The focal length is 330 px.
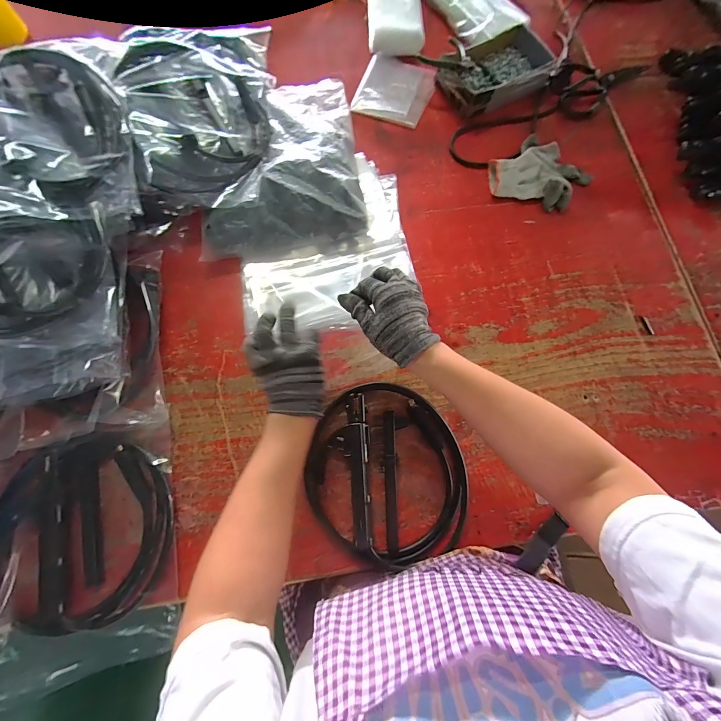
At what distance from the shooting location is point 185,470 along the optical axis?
0.462m

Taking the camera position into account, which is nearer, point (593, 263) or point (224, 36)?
point (593, 263)

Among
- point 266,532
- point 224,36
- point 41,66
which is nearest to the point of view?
point 266,532

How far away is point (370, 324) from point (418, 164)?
434 millimetres

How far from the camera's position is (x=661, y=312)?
1.747 feet

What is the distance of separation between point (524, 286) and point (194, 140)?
1.922 feet

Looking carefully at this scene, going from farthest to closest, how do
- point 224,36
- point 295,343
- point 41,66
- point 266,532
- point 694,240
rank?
point 224,36, point 694,240, point 41,66, point 295,343, point 266,532

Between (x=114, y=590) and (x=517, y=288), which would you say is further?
(x=517, y=288)

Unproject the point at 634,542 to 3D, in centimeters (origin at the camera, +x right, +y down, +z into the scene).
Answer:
(20.4, 13.5, 24.2)

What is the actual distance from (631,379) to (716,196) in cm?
37.8

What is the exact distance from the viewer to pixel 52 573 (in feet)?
1.331

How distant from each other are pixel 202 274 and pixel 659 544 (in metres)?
0.629

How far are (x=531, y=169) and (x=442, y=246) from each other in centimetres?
22.9

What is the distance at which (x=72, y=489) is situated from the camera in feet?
1.457

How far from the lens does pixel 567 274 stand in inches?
21.67

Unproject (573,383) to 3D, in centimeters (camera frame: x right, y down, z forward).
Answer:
(32.9, 3.5, 50.3)

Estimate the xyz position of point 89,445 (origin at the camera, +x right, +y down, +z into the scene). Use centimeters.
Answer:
(-38.1, 11.9, 45.8)

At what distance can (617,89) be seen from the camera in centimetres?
66.6

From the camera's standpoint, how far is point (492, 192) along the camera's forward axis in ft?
1.928

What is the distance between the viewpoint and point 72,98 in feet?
1.633

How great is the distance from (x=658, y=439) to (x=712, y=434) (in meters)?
0.082

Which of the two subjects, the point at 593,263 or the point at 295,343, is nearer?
the point at 295,343

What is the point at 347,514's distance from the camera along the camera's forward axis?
44.5cm
